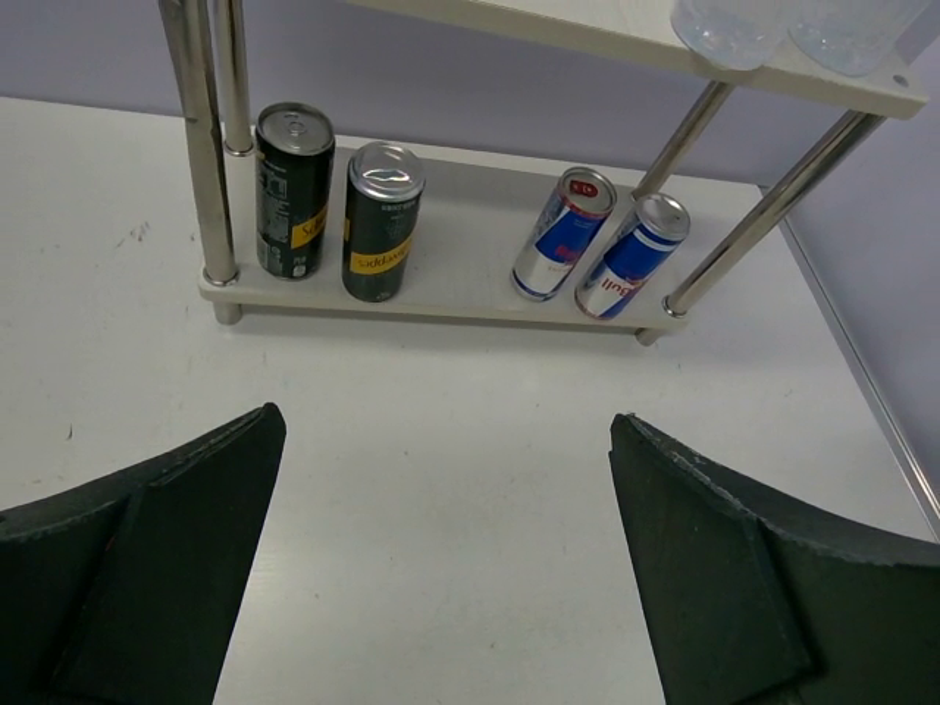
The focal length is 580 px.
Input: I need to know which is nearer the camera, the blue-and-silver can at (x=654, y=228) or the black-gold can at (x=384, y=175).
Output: The black-gold can.
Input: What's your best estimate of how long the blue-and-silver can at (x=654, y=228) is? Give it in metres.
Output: 0.135 m.
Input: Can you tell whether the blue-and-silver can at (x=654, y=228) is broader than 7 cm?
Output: No.
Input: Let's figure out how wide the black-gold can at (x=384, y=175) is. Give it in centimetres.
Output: 5.2 cm.
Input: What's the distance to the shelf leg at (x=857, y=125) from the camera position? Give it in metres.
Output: 0.411 m.
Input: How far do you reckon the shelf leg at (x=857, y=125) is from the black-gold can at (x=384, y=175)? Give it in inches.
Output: 13.5 in.
